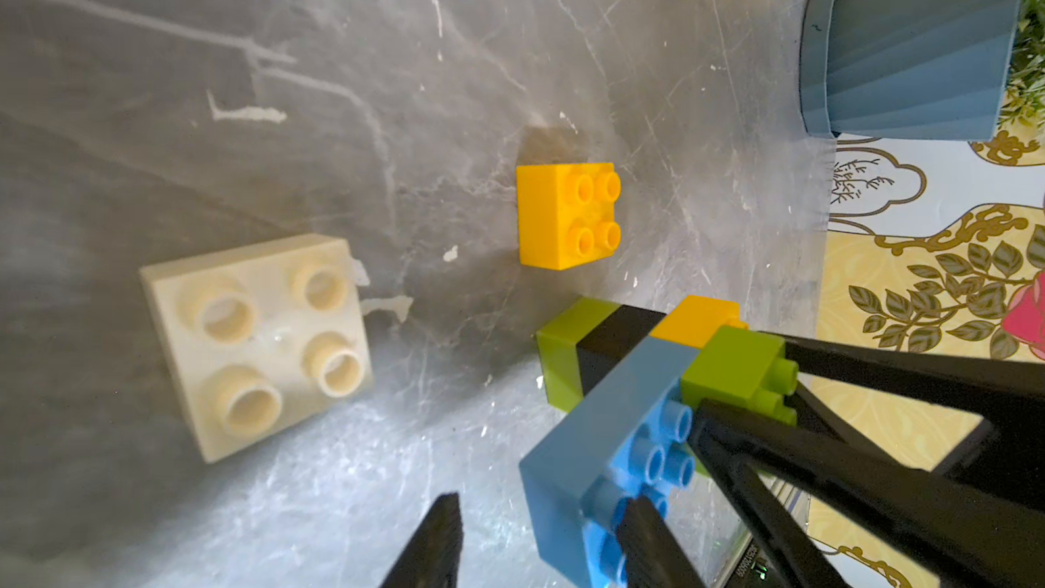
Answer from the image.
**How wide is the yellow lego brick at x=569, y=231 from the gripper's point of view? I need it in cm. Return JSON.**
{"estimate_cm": 3.4}

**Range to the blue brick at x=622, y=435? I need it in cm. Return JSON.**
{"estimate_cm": 11.2}

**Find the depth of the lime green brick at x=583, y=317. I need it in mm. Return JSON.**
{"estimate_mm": 172}

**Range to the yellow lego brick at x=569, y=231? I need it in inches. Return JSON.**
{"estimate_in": 5.6}

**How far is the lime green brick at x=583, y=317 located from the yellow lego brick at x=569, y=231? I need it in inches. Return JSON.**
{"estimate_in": 1.7}

